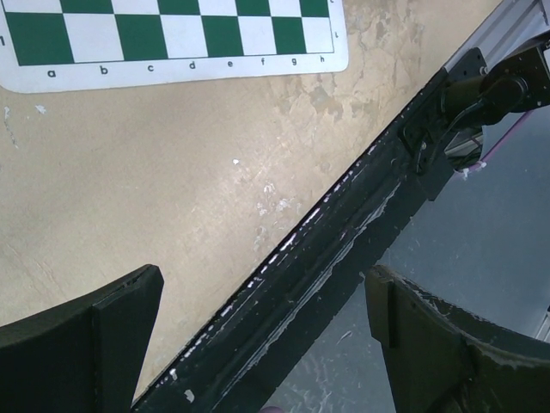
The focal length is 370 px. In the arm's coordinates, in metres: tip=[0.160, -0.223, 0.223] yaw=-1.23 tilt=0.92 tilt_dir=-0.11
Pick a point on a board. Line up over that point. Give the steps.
Board: pixel (63, 45)
Going straight down, the gripper lands at: (160, 230)
Error right in the picture ≈ -0.075 m
Error up in the picture ≈ 0.148 m
Picture right, in the arm's axes = (cos(yaw), sin(yaw)) = (cos(-1.23), sin(-1.23)) = (0.334, -0.942)
Picture up, in the arm's axes = (-sin(yaw), cos(yaw)) = (0.942, 0.334)
Move = error right × picture right + error up × picture up = -0.075 × (0.334, -0.942) + 0.148 × (0.942, 0.334) = (0.114, 0.120) m
Target = tip + move = (0.160, -0.223) + (0.114, 0.120) = (0.274, -0.103) m
Distance to move = √(0.114² + 0.120²) = 0.166 m
Lined up before moving (within 0.02 m)? 0.166 ≥ 0.02, so no
